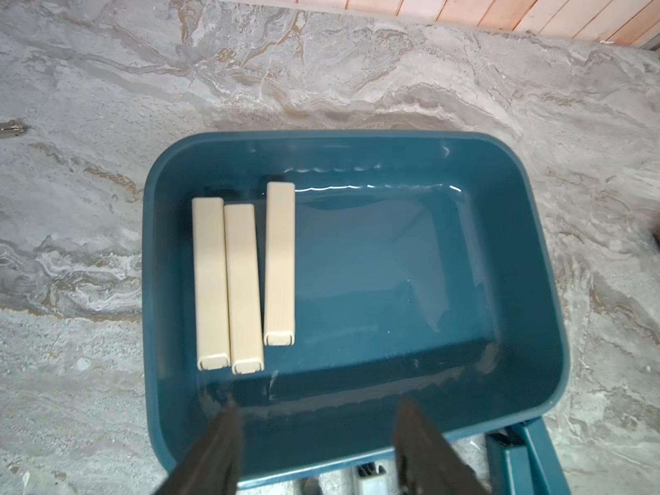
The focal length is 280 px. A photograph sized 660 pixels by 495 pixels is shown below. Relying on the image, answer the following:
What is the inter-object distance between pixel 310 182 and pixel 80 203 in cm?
21.8

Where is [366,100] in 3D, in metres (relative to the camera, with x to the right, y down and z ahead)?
(0.043, -0.166, 0.340)

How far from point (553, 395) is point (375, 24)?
1.387 ft

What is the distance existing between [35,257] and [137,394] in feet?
0.48

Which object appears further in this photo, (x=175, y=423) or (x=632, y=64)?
(x=632, y=64)

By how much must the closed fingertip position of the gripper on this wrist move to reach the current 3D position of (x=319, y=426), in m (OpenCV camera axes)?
(-0.007, 0.100, 0.155)

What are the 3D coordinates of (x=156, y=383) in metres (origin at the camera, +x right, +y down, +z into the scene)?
(-0.117, 0.085, 0.180)

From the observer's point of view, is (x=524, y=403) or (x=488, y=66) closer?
(x=524, y=403)

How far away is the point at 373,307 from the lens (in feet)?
0.95

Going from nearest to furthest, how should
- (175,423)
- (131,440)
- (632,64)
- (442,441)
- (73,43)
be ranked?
(442,441) → (175,423) → (131,440) → (73,43) → (632,64)

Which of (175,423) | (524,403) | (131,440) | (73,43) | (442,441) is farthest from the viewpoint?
(73,43)

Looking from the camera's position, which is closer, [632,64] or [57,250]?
[57,250]

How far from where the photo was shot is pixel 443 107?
1.170ft

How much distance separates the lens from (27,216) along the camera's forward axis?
24.1 cm

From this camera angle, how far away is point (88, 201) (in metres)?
0.25

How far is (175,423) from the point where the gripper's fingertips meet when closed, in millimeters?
160

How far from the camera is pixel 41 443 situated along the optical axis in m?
0.22

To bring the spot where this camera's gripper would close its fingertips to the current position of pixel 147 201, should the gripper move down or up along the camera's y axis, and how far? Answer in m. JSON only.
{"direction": "up", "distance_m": 0.083}

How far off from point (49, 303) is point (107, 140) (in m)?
0.15

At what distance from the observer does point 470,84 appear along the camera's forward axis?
1.219ft

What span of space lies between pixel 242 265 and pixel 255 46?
245 mm

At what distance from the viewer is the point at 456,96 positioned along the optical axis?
0.36 meters

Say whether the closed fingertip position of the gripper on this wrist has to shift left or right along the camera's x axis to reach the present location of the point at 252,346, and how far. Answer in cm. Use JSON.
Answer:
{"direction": "left", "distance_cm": 6.2}

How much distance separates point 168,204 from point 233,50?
201mm

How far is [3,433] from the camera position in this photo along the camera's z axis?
212 millimetres

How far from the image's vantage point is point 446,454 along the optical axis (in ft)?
0.23

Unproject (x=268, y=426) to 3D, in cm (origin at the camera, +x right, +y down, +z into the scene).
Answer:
(-5.5, 14.9, 24.3)
